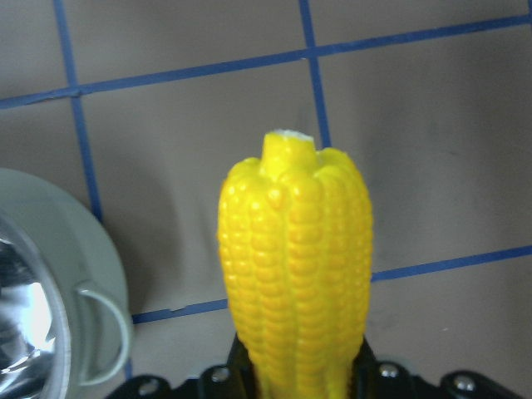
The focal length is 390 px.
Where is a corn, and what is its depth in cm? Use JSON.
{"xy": [294, 211], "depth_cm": 9.9}
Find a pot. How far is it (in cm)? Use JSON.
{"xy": [65, 319], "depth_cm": 26.1}
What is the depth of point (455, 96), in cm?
39.5
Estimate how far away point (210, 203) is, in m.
0.39
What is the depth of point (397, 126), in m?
0.40
